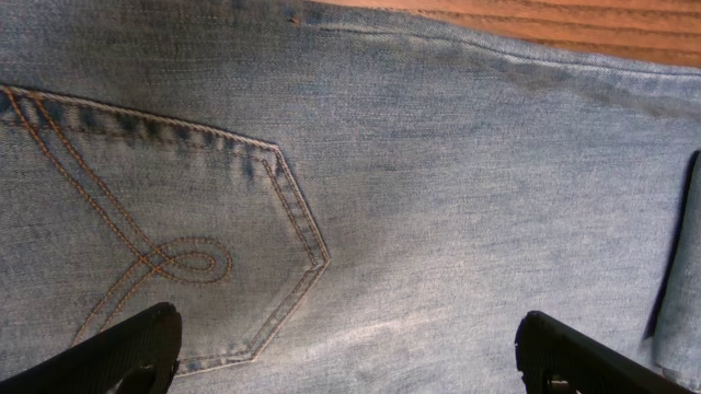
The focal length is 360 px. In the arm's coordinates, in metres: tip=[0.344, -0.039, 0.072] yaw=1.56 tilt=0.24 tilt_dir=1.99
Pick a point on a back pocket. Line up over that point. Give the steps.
Back pocket: at (164, 229)
Where the gripper would land: (313, 211)
Gap right in the picture ≈ -0.067 m
Gap up in the picture ≈ -0.004 m
Picture right, in the arm's axes = (cos(yaw), sin(yaw)) = (cos(1.56), sin(1.56)) = (0.011, 1.000)
Picture up, in the arm's axes = (-sin(yaw), cos(yaw)) = (-1.000, 0.011)
Move = gap right × picture right + gap up × picture up = -0.067 × (0.011, 1.000) + (-0.004) × (-1.000, 0.011) = (0.003, -0.067) m
Target = tip + move = (0.344, -0.039) + (0.003, -0.067) = (0.347, -0.106) m
Distance to move = √(0.003² + (-0.067)²) = 0.067 m
Lined up before the move (within 0.02 m)? 0.067 ≥ 0.02, so no
